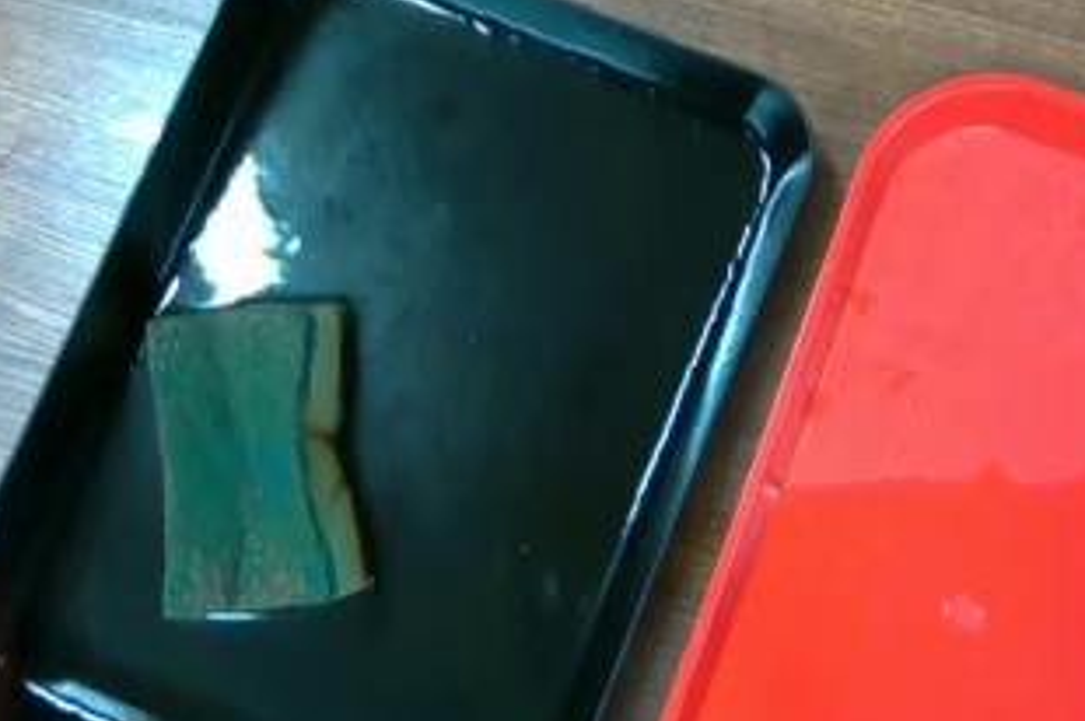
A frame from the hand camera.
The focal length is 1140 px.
Prompt: Which horizontal direction in the frame leads the scratchy green sponge to the black tray at (456, 159)?
Response: right

Prompt: Image-space vertical direction needed to move the black tray at (456, 159) onto the scratchy green sponge: up or down?
Response: down

Prompt: With the gripper camera view in mind, would the scratchy green sponge be narrower than 4 centimeters? Reply YES or NO.
Response: NO

